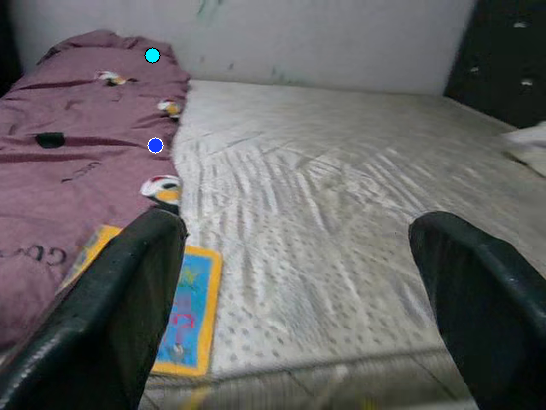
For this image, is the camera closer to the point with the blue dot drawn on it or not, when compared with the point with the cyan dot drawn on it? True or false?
true
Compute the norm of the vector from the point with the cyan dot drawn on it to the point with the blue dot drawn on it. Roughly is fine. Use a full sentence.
Taking depth into account, the point with the cyan dot drawn on it and the point with the blue dot drawn on it are 72 cm apart.
